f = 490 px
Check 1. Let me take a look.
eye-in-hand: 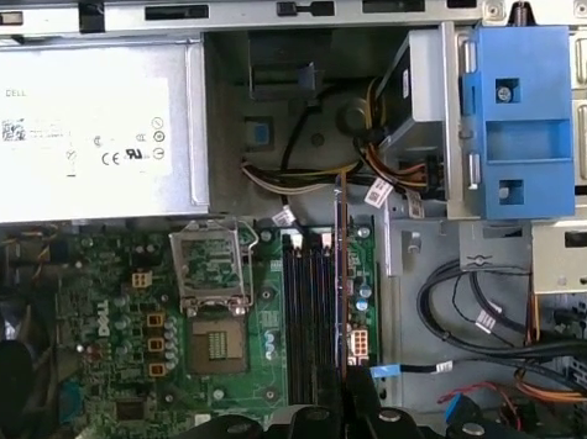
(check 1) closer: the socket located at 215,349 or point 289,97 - Point 289,97
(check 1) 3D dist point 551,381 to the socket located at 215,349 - 25.0 cm
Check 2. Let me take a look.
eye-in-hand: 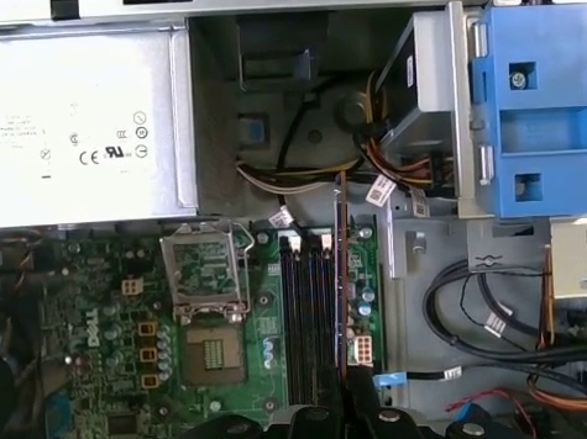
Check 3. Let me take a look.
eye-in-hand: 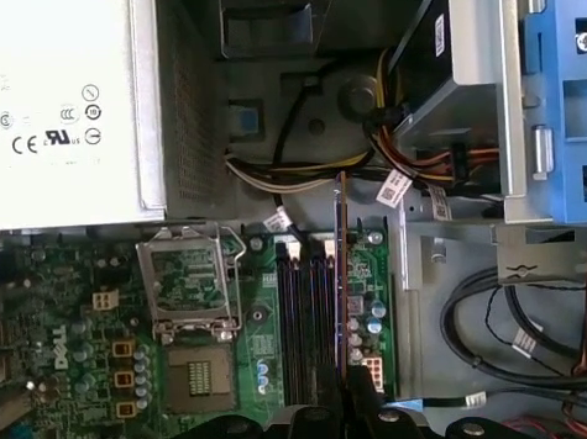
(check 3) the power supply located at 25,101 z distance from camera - 15.5 cm
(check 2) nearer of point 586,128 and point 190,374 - Point 586,128
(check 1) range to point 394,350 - 37.1 cm
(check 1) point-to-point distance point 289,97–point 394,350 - 22.9 cm
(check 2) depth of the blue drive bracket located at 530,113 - 19.1 cm
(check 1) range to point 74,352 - 36.3 cm
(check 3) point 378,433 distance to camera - 10.8 cm
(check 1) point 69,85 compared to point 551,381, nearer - Point 69,85
